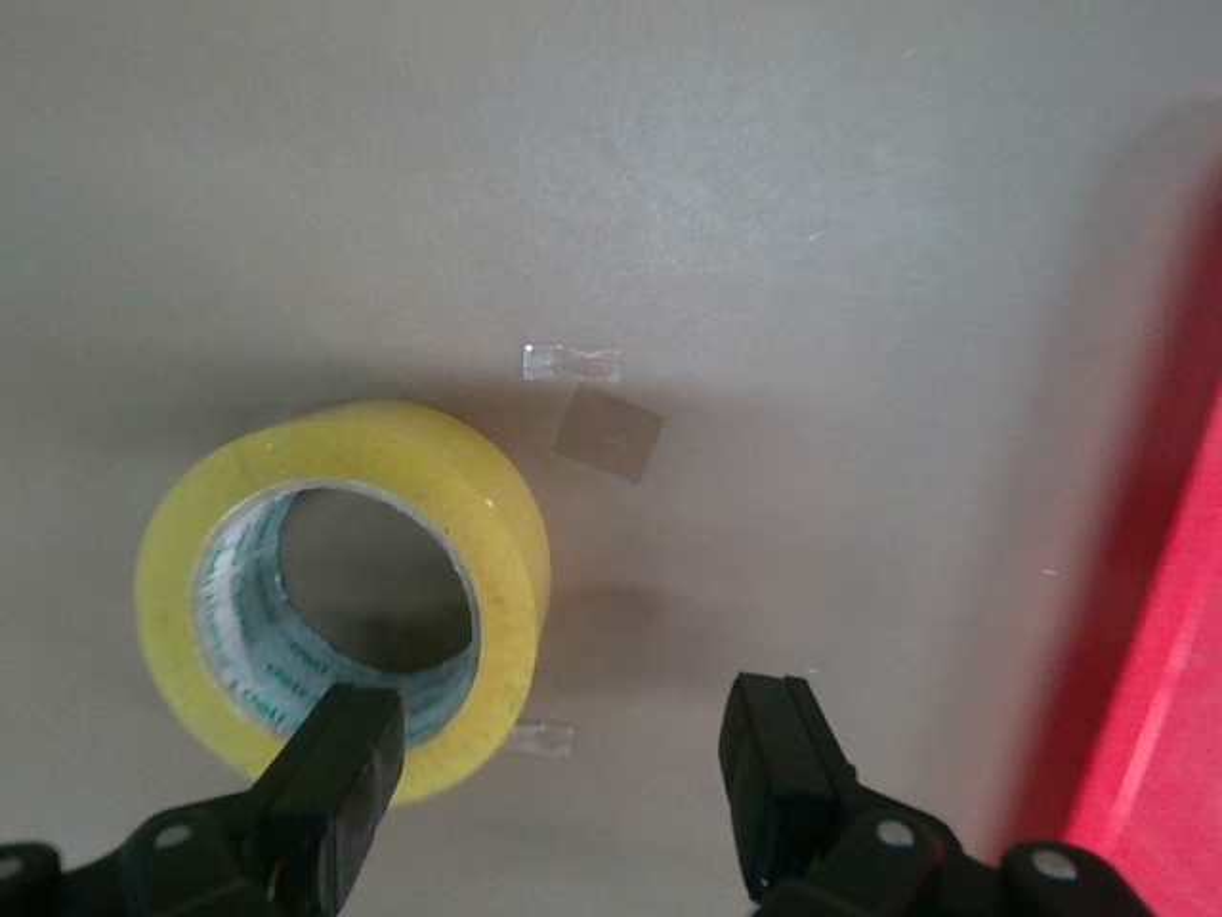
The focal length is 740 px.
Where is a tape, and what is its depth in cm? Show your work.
Position in the image: (239, 667)
Edge pixels: (139, 554), (541, 628)
Span in the image = √((541 - 139)² + (628 - 554)²) = 409 px
Actual span ≈ 10.2 cm
Depth = focal length · actual span / span in the image = 740 · 10.2 / 409 = 18.5 cm
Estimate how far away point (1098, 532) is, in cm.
24.1
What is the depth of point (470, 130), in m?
0.218
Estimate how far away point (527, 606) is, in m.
0.191
